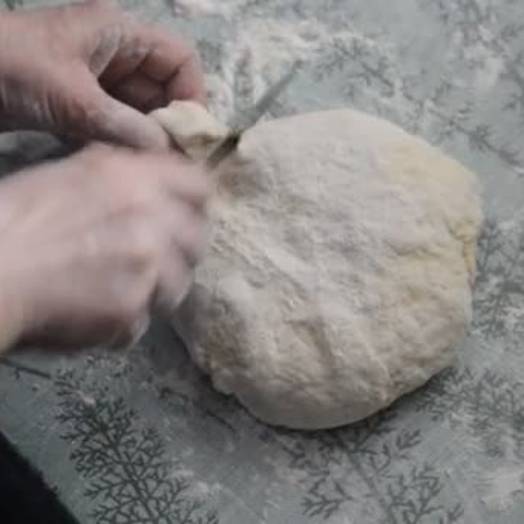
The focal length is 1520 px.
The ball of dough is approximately 16.7 centimetres in width.
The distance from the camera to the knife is 89.5 centimetres.
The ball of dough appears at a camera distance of 80.2 centimetres.
